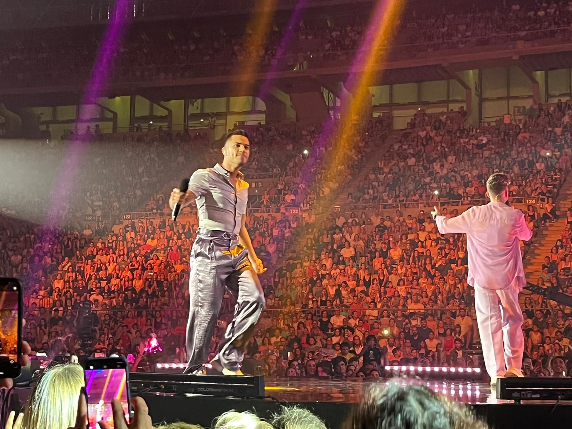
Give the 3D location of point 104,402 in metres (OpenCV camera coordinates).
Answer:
(-0.39, 0.41, 1.50)

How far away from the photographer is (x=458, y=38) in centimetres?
1134

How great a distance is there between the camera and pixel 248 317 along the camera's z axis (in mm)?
5344

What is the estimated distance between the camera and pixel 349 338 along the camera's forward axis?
9266mm

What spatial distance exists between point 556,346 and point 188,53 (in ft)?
27.9

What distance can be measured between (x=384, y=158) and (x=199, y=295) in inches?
244

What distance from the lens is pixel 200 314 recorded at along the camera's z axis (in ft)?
18.4

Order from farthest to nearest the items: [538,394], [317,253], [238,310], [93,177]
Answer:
1. [93,177]
2. [317,253]
3. [238,310]
4. [538,394]

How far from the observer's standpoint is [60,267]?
37.6 feet

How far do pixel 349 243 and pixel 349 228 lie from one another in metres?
0.26

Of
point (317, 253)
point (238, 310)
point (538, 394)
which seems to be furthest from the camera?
point (317, 253)

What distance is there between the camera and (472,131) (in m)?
10.9

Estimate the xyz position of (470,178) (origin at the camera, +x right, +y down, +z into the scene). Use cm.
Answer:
(272, -52, 1016)

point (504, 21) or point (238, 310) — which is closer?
point (238, 310)

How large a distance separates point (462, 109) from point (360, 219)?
2.92m

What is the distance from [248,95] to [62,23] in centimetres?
365

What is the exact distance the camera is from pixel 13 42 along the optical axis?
44.5 feet

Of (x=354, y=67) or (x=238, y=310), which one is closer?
(x=238, y=310)

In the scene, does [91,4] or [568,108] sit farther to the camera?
[91,4]

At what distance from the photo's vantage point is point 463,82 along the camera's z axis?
39.2 feet

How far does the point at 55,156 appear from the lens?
13359mm

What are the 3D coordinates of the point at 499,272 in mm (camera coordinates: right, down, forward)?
(1854, 507, 5977)

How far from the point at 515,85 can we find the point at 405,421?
1211cm
